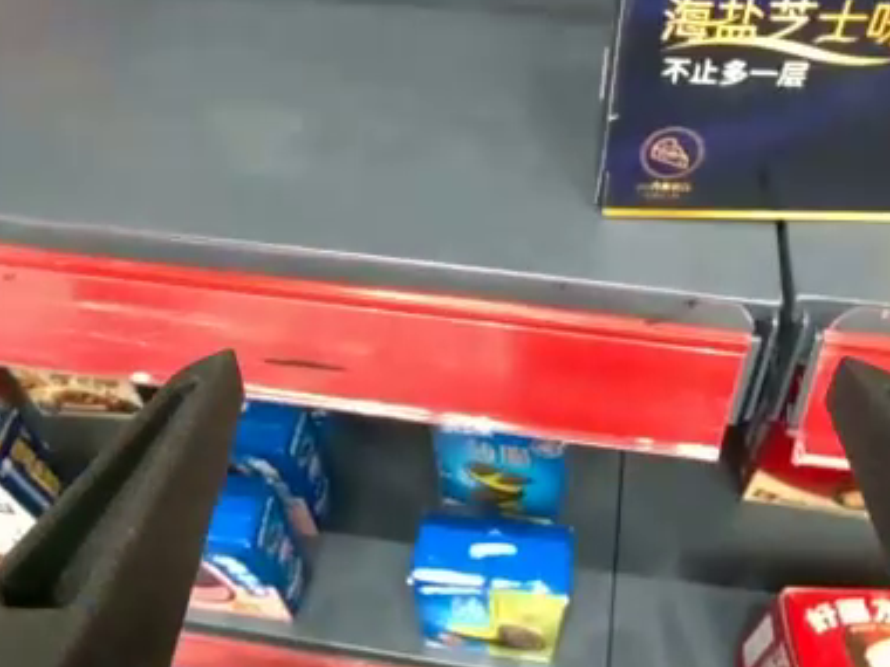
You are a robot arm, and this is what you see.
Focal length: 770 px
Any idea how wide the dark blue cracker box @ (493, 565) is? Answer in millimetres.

94

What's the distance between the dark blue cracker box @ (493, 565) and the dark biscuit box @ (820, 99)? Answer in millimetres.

327

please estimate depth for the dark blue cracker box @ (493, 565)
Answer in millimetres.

459

